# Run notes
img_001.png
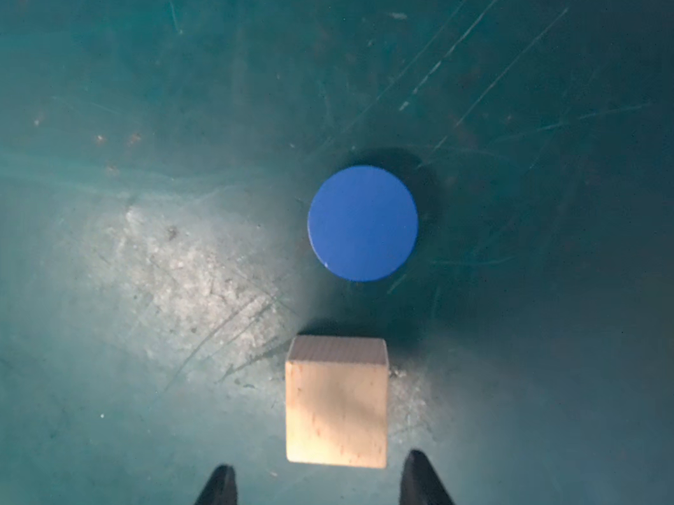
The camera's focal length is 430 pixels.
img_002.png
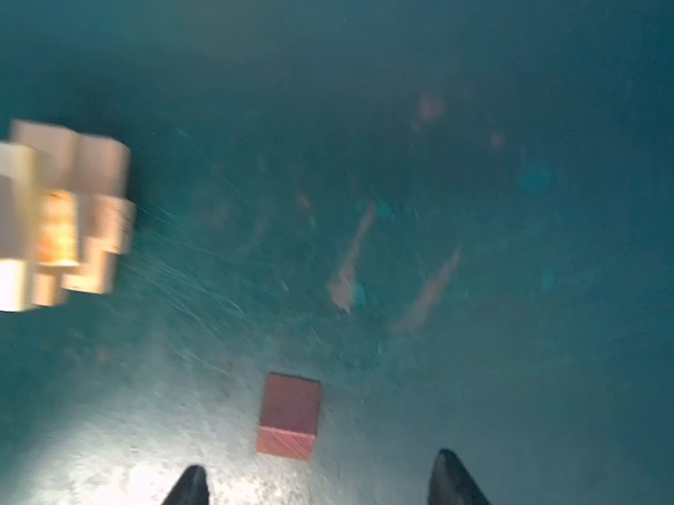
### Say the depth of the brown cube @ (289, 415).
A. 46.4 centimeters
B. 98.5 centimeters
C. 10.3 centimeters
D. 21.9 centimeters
D

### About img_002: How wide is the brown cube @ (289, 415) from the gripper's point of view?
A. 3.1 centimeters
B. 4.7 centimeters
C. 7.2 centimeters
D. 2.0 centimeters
A

